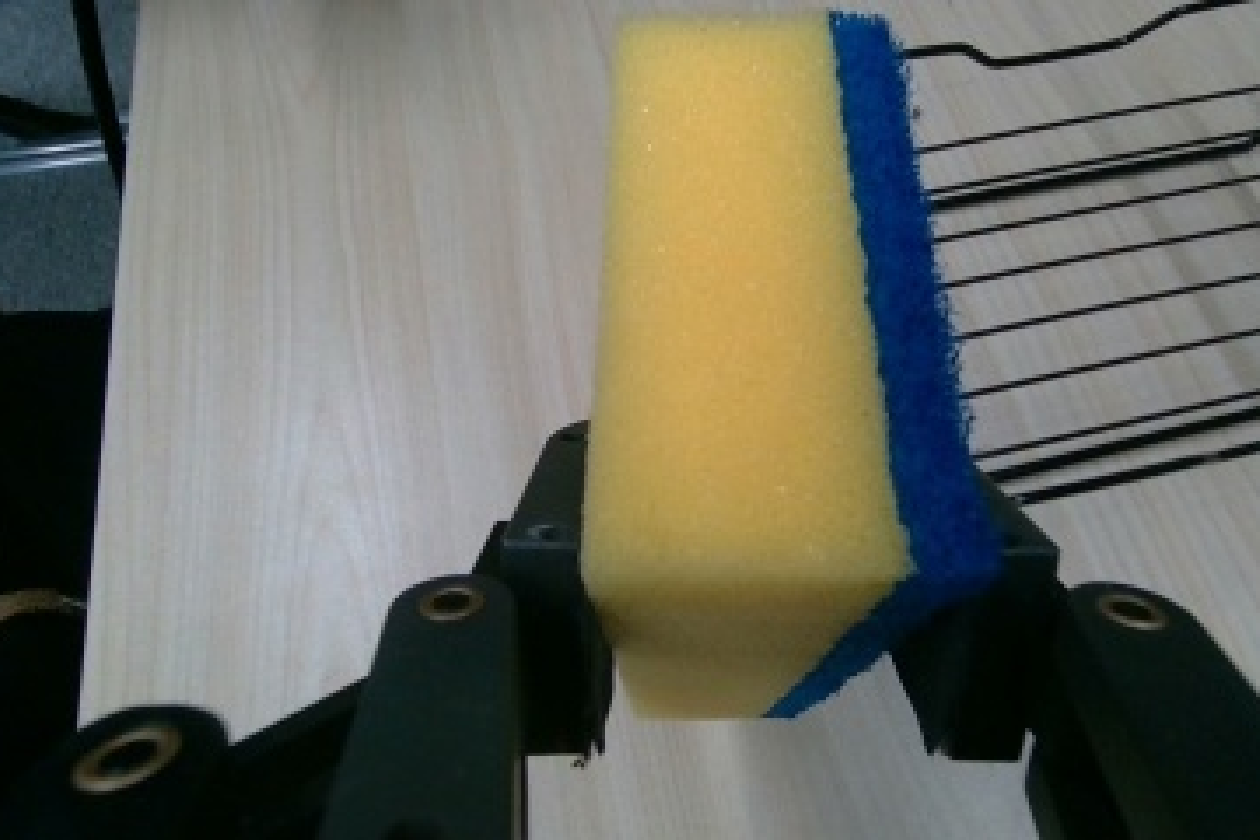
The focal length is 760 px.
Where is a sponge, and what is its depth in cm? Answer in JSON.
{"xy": [785, 516], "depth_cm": 6.1}
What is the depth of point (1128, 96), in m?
0.309
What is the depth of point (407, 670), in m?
0.061
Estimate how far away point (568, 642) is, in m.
0.074
